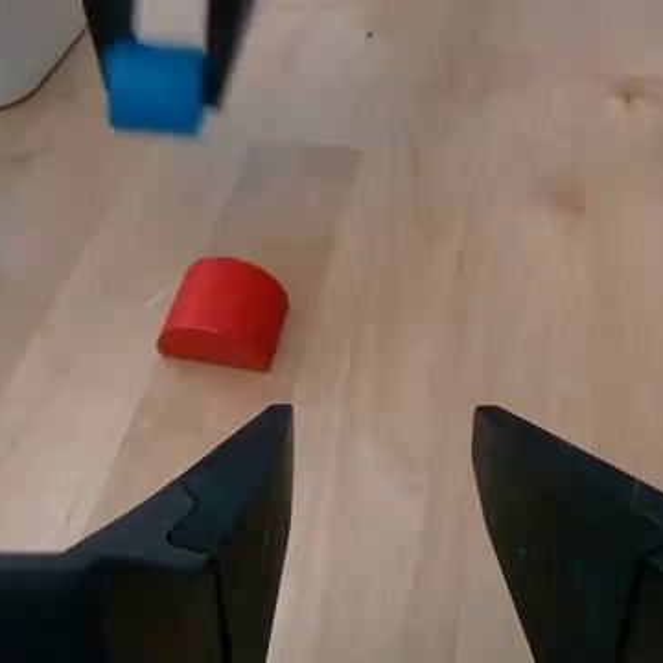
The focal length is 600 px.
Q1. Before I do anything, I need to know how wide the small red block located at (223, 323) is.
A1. About 3.5 cm

